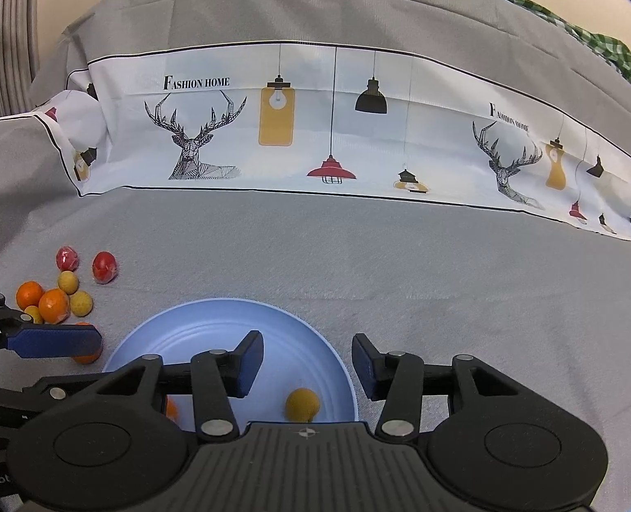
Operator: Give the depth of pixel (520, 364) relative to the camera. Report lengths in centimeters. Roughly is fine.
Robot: 24 centimetres
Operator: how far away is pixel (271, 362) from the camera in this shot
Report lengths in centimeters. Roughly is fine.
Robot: 24 centimetres
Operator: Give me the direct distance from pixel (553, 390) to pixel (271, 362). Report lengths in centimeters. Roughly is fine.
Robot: 28 centimetres
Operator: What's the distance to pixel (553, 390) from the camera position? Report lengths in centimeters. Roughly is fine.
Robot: 22 centimetres
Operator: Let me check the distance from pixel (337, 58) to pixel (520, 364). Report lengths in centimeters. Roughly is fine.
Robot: 53 centimetres
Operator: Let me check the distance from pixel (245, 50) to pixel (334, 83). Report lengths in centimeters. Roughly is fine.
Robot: 17 centimetres
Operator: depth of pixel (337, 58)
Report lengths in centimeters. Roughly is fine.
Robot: 45 centimetres
